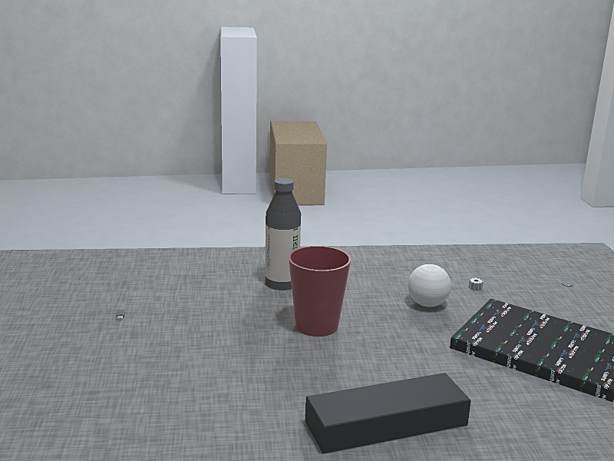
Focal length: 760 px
[request] How much distance lies between the block near [385, 412] and the ball near [429, 285], point to point? Roughly is fine. Tell me briefly.
[reply] About 33 cm, straight-line.
[request] The block near [385, 412]: more than 39 cm from the lens or not?
[reply] Yes
[request] Where along the depth axis is the ball near [429, 285], counting from the camera? Roughly is fine. Tell me briefly.
[reply] Maybe 115 cm.
[request] Which has more distance from the camera: the point at [364, 396] or the point at [226, 305]? Answer in a sentence.
[reply] The point at [226, 305] sits farther back.
[request] What is the distance between the camera and the bottle near [281, 235]? Roughly is fine. Answer in a sentence.
[reply] It's roughly 119 cm from the lens.
[request] Report the depth value at the gear near [476, 284]. Roughly is fine. Answer in a sentence.
[reply] It's 125 cm away.
[request] What's the distance to the point at [456, 356] from the camera position? Roughly is fine. Answer in a sentence.
[reply] The depth is 105 cm.
[request] Need the closer of the point at [370, 255] and the point at [561, 459] to the camera. Tell me briefly.
[reply] The point at [561, 459], it seems.
